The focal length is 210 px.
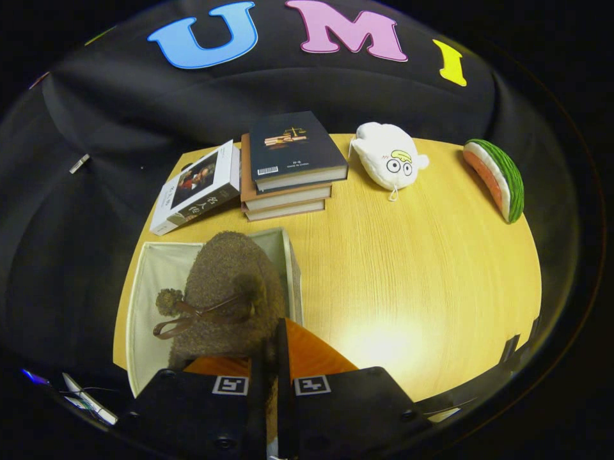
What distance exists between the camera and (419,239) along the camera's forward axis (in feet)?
1.235

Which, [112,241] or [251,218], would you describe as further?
[112,241]

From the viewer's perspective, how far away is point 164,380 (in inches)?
1.84

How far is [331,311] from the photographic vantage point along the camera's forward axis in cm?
32.9

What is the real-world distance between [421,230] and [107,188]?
1136mm

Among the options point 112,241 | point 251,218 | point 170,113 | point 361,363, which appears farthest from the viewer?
point 112,241

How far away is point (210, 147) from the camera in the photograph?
2.167 feet

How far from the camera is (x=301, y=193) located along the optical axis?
0.383m

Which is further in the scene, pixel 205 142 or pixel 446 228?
pixel 205 142

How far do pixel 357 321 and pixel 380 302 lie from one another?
54 mm

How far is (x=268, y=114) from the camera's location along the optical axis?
58.3 cm

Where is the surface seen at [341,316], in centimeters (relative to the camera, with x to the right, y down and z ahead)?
(6.3, 16.6, 32.4)

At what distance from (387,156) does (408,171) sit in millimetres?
57

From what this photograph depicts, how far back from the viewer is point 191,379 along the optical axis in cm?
5.3

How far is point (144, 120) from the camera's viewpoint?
482mm

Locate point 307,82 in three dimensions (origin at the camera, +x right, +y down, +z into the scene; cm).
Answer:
(2.6, -51.7, 48.9)

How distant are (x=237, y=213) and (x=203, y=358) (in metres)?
0.412

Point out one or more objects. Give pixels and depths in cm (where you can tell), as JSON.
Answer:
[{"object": "fuzzy brown shoe", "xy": [229, 287]}, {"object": "watermelon-slice toy", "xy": [499, 178]}, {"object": "wooden table", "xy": [409, 268], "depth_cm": 35.0}, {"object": "white plush toy", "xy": [390, 160], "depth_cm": 39.0}, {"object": "open storage box", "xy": [149, 281], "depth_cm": 21.2}]
